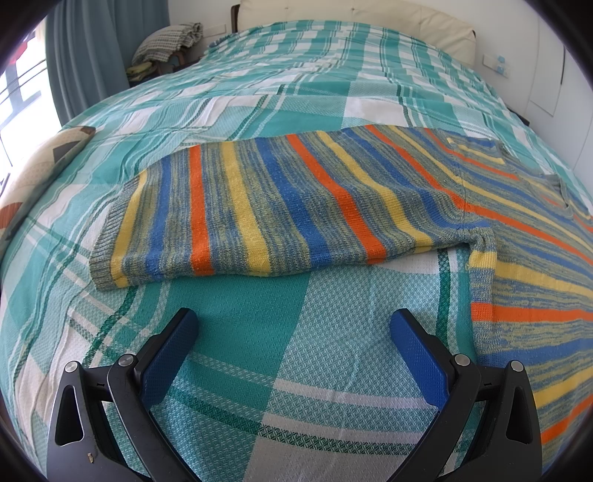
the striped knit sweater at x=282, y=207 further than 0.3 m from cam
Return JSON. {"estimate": false}
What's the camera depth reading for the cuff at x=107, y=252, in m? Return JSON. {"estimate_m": 0.110}
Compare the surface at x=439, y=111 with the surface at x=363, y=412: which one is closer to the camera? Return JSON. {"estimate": "surface at x=363, y=412"}
